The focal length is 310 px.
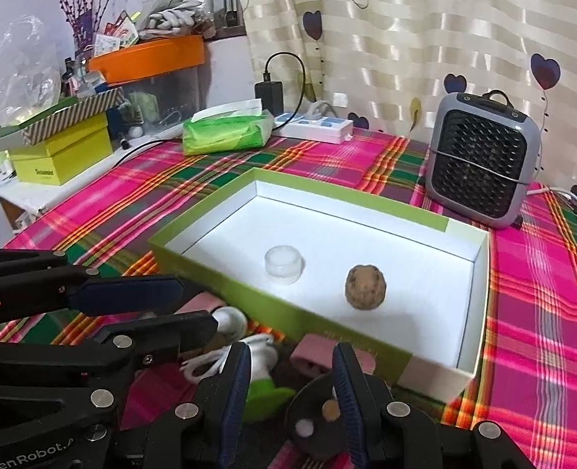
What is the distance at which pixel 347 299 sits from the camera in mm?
209

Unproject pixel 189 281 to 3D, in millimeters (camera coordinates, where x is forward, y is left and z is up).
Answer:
(209, 70, -32)

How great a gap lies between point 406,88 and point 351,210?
1.188 ft

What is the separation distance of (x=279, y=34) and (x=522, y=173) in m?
0.51

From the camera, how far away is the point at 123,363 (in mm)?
84

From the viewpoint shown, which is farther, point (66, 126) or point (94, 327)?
point (66, 126)

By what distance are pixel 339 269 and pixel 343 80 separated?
0.44m

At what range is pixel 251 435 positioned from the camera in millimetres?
141

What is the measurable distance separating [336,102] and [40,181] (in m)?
0.62

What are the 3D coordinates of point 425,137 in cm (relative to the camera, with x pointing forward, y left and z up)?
(51.4, -25.0, 18.5)

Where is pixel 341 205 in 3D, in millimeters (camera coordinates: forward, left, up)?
(292, -51, 28)

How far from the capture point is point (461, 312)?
0.20 m

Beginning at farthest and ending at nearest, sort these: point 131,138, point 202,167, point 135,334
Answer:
point 131,138, point 202,167, point 135,334

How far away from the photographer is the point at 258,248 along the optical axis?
26.8cm

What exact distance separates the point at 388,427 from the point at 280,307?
11.4 centimetres

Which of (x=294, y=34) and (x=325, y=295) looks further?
(x=294, y=34)

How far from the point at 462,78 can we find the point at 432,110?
0.290 feet

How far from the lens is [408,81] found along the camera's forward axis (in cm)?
48.7

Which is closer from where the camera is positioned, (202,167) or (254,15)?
(202,167)

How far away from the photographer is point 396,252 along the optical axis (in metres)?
0.26

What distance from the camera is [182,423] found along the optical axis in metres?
0.07

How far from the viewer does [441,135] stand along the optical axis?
289mm

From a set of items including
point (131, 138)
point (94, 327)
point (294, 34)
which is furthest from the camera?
point (131, 138)
